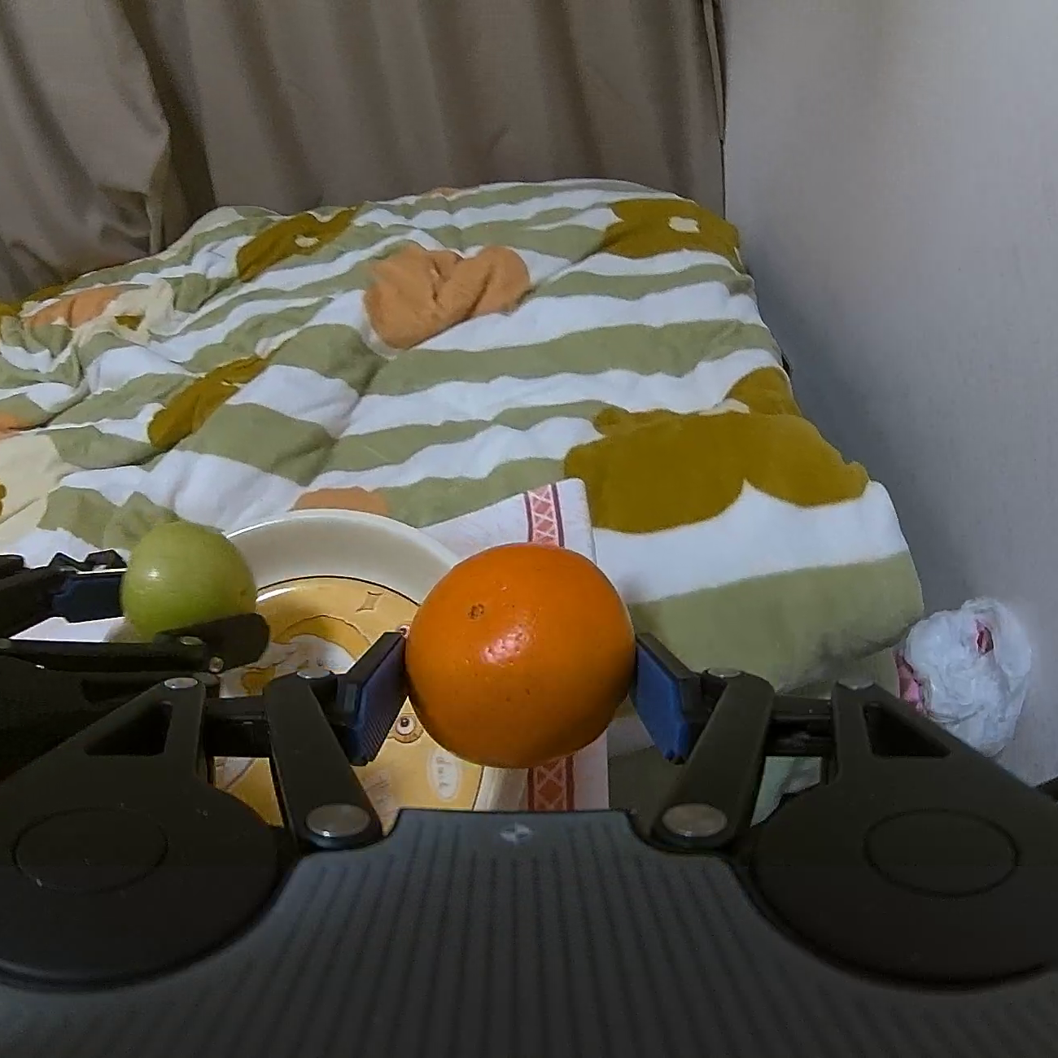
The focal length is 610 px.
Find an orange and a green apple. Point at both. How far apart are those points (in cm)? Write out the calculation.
Orange: at (521, 652), depth ≈ 11.4 cm
Green apple: at (186, 574), depth ≈ 19.9 cm
Difference in the image plane ≈ 12.0 cm
Depth difference = 19.9 - 11.4 = 8.5 cm
Distance = sqrt(difference in the image plane^2 + depth difference^2) = sqrt(12.0^2 + 8.5^2) = 14.7 cm
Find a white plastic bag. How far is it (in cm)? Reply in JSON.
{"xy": [968, 659], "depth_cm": 44.5}
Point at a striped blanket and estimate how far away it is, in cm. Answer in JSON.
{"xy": [430, 358], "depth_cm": 71.7}
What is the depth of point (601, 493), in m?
0.441
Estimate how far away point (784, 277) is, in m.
0.892
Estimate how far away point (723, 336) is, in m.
0.635
